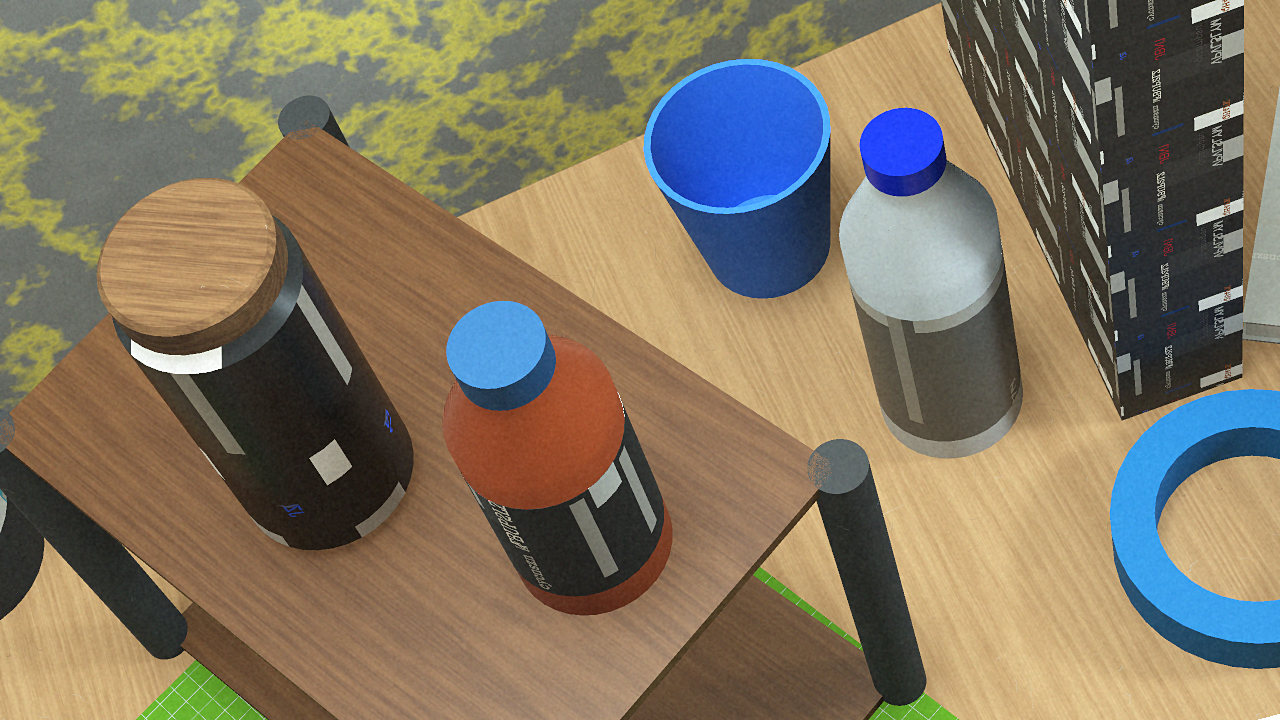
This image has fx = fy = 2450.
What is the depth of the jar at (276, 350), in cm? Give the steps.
Physical span ≈ 6.0 cm
Opposite edges: (178, 419), (336, 309)
Apparent span = sqrt((336 - 178)^2 + (419 - 309)^2) = 193 px
Distance = focal length * physical span / apparent span = 2450 * 6.0 / 193 = 76.2 cm
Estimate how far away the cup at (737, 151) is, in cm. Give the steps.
Physical span ≈ 10.2 cm
Opposite edges: (737, 60), (737, 292)
Apparent span = 292 - 60 = 232 px
Distance = focal length * physical span / apparent span = 2450 * 10.2 / 232 = 107.7 cm
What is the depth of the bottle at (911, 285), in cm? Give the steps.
Physical span ≈ 5.9 cm
Opposite edges: (852, 295), (1005, 270)
Apparent span = sqrt((1005 - 852)^2 + (295 - 270)^2) = 155 px
Distance = focal length * physical span / apparent span = 2450 * 5.9 / 155 = 93.3 cm
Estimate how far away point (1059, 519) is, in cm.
99.6
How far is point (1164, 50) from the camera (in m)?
0.814
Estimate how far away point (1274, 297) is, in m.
1.011
